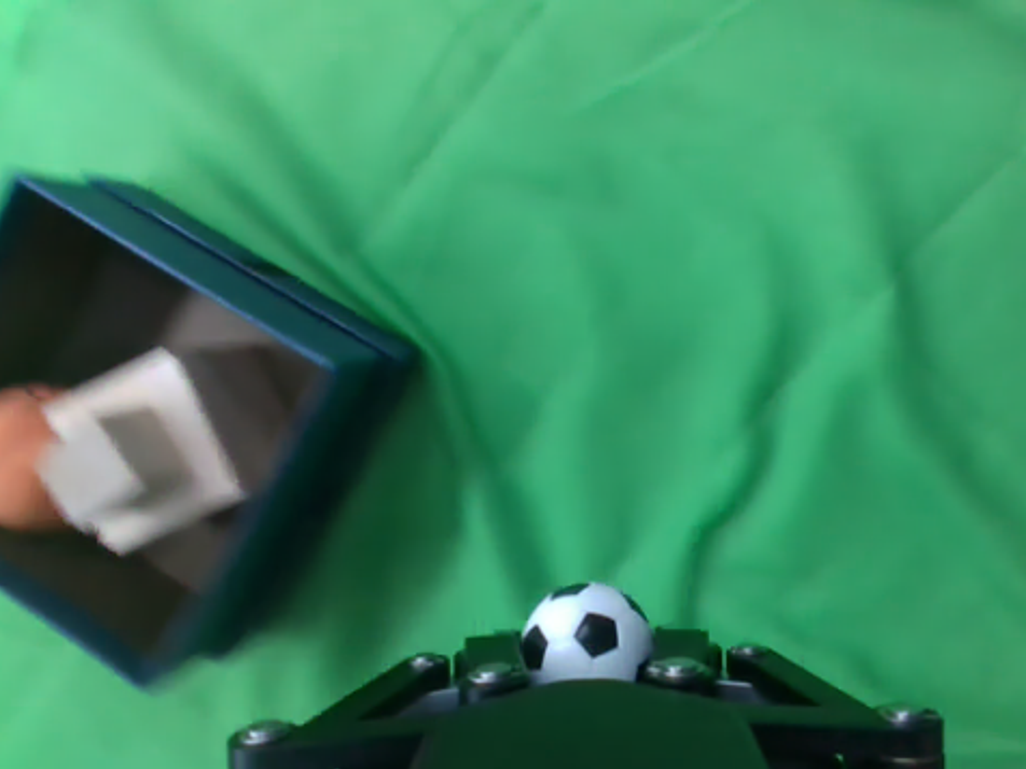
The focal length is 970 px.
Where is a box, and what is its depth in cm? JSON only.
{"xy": [106, 281], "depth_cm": 43.2}
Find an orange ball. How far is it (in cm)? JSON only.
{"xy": [1, 440], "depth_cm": 38.2}
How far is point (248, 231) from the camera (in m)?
0.423
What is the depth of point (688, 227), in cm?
39.6
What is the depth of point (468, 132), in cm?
40.6
